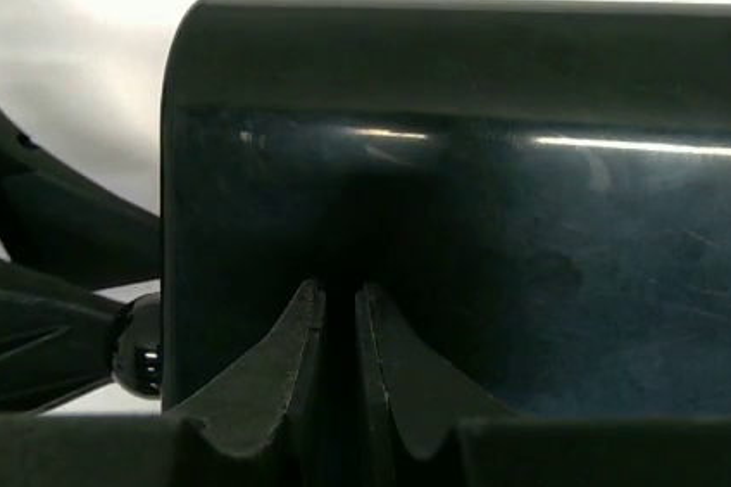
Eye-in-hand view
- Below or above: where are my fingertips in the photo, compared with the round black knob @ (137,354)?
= above
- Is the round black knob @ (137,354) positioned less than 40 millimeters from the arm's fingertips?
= nope
